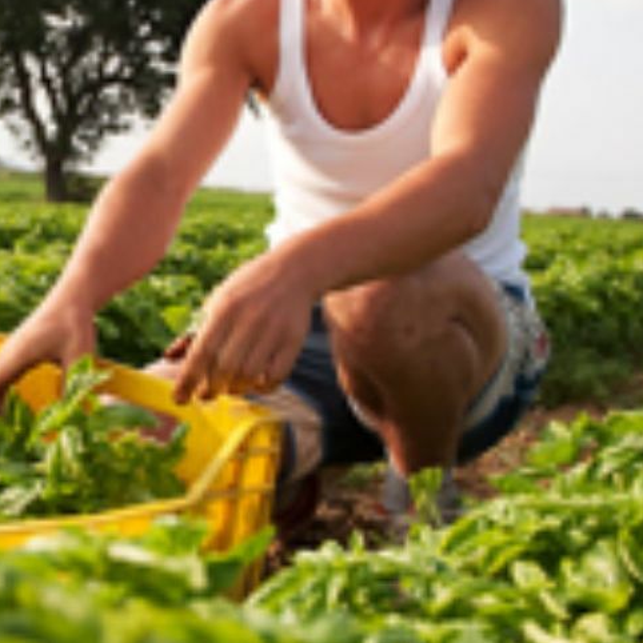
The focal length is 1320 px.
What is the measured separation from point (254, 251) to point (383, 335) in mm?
5914

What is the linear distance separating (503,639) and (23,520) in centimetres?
82

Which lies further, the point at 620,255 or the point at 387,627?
the point at 620,255

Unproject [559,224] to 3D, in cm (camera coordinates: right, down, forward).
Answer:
(408, -166, 2259)

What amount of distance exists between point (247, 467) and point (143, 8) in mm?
29967

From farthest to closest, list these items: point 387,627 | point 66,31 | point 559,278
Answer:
point 66,31, point 559,278, point 387,627

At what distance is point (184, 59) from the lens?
135 inches

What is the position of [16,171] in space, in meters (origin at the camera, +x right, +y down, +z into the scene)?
(-14.19, -6.99, 61.33)

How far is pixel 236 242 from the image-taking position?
11.4 metres

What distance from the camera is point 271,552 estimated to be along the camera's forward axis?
317cm

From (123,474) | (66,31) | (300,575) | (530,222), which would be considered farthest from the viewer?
(66,31)

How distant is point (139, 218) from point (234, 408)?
1.87 ft

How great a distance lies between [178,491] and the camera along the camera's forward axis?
2.40 m

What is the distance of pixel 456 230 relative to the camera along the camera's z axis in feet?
8.27

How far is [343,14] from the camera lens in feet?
10.4

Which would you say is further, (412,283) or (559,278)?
(559,278)

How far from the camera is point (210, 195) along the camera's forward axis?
36322 mm

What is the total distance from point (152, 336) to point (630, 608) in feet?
11.5

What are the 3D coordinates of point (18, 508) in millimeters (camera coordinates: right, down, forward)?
(-492, 301, 2187)

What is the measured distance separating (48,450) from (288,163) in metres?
1.25

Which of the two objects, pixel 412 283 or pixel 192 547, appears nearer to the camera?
pixel 192 547

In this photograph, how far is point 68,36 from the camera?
30885mm

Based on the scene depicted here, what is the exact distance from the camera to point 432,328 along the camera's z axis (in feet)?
9.15
